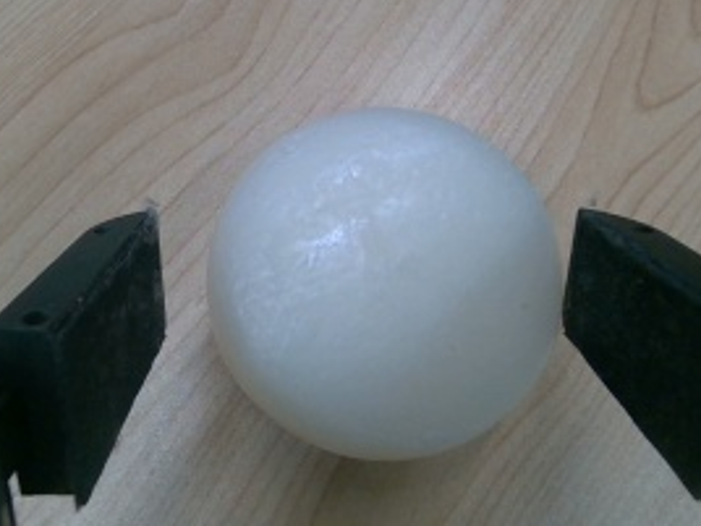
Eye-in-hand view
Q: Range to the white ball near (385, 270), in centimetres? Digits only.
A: 9.5
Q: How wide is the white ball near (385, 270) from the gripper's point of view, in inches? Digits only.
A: 2.4
